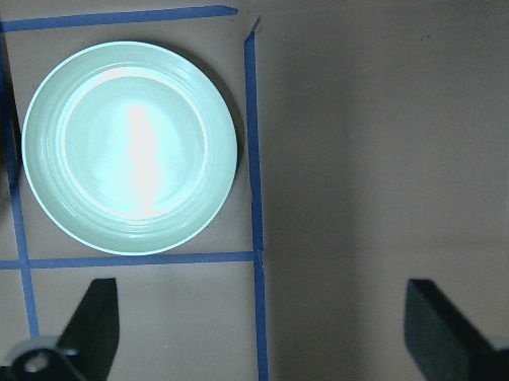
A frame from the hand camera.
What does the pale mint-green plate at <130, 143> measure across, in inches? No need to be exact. 8 in.
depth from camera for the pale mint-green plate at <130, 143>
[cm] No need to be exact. 45 cm.
